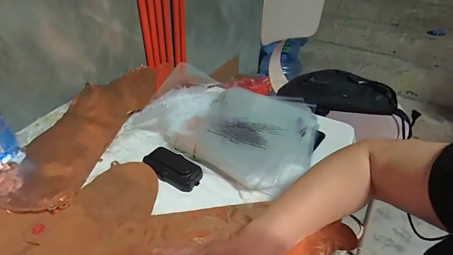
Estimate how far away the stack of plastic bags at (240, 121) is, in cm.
52.6
